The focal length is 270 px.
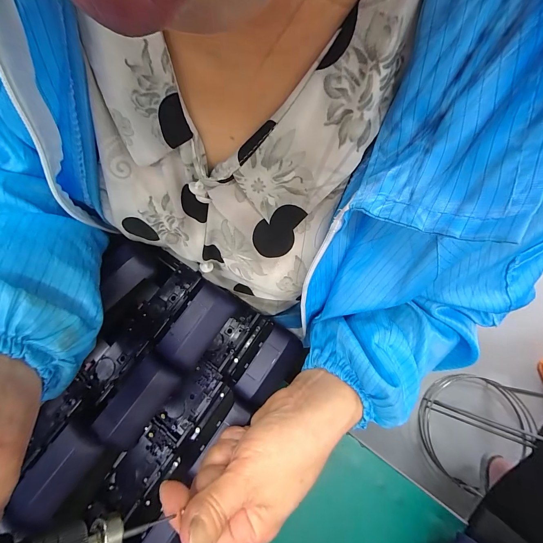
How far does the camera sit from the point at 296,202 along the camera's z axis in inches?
7.42

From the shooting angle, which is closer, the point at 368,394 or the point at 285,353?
the point at 368,394

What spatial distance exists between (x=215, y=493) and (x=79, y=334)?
0.136 meters

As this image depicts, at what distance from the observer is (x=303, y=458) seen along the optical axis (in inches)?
7.05

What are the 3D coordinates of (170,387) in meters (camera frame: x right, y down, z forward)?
(-0.093, 0.107, 0.252)

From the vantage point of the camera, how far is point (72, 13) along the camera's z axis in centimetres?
13.3

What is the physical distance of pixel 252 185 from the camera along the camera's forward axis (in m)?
0.176

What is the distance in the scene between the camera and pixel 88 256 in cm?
21.9

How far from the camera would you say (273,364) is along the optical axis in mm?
274

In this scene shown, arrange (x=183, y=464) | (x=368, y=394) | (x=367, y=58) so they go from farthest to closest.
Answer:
1. (x=183, y=464)
2. (x=368, y=394)
3. (x=367, y=58)

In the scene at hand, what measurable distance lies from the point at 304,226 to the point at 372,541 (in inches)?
13.60

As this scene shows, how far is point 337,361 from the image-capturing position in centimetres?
23.3

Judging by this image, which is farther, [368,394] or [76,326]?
[368,394]

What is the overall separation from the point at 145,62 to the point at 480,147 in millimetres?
167

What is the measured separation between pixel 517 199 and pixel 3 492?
0.250m

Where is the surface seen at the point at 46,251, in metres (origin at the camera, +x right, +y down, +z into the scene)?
(-0.156, -0.014, 0.189)

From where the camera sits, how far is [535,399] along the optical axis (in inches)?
35.94

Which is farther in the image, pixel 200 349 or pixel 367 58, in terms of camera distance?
pixel 200 349

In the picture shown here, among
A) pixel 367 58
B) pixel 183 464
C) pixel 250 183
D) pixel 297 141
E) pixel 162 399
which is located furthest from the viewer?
pixel 183 464

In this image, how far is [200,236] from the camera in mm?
228

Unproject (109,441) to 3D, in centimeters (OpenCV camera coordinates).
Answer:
(-13.8, 14.5, 23.3)

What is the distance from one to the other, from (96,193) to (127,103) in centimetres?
8.9

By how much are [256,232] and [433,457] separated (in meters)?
1.076
